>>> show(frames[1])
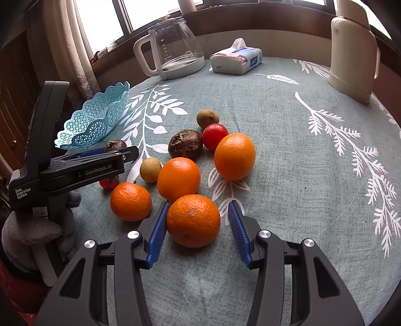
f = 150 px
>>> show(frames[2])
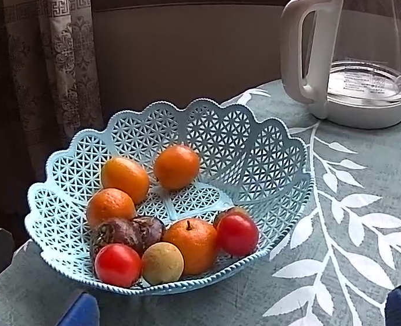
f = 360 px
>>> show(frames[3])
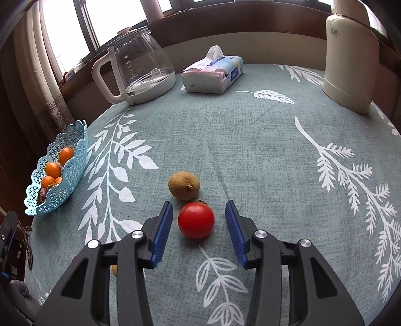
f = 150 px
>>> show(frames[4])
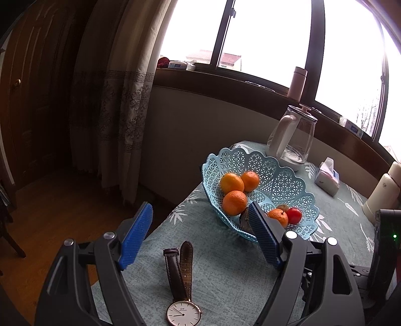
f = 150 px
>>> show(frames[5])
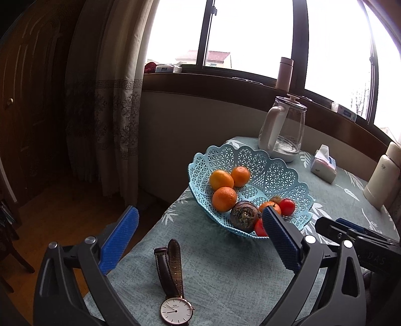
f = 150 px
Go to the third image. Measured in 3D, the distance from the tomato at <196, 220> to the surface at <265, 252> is 5.8 cm.
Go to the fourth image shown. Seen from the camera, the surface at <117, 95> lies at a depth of 76.1 cm.
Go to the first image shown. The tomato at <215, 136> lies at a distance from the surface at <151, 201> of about 9.1 cm.
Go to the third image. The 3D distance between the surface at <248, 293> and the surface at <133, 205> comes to 14.2 cm.
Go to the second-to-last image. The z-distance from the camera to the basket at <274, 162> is 30.8 cm.
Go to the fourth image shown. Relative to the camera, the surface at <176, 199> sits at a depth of 103.6 cm.
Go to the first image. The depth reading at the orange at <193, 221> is 9.3 cm.
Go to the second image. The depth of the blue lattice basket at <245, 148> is 32.4 cm.
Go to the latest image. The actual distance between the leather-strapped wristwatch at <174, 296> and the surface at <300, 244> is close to 12.8 cm.
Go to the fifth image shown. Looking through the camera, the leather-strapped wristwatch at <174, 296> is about 11.0 cm away.
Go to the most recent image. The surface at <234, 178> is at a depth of 28.0 cm.
